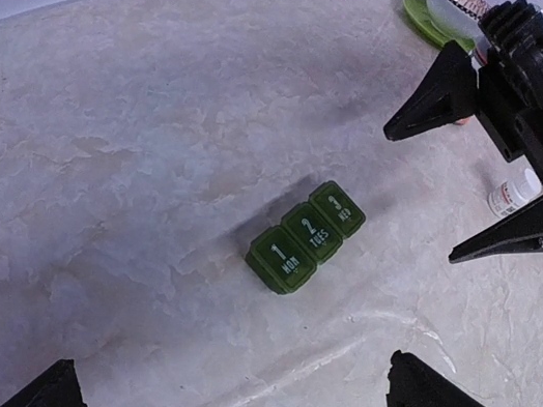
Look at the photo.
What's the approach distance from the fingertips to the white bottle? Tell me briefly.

Roughly 20 centimeters.

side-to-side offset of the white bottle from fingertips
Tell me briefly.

Approximately 29 centimeters to the right.

